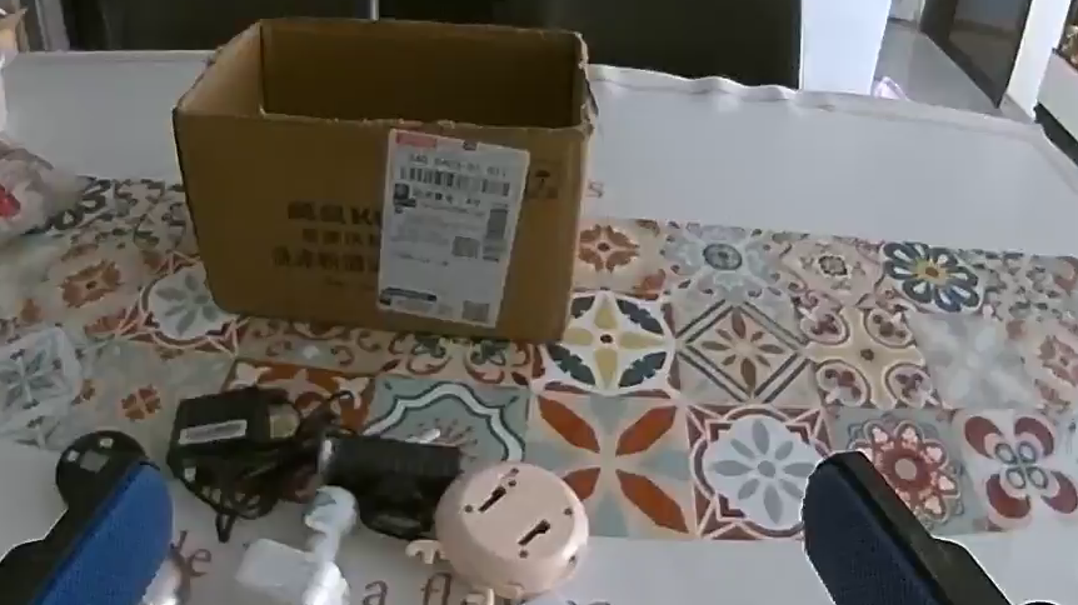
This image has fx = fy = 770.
<question>To get the cardboard box seen at [367, 171] out of the picture by the longest sideways route, do I slide it right or left?</question>
<answer>Right</answer>
<question>If a claw at its widest opening fit the cardboard box seen at [367, 171] with no room to spare, could it pick up the white paper slip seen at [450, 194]?</question>
<answer>Yes</answer>
<question>Counting pixel columns from the left edge, does the cardboard box seen at [367, 171] come after the middle column?</question>
<answer>No</answer>
<question>If you rescaled a life-size picture of the cardboard box seen at [367, 171] to the real size of the white paper slip, would it get smaller?</question>
<answer>Yes</answer>
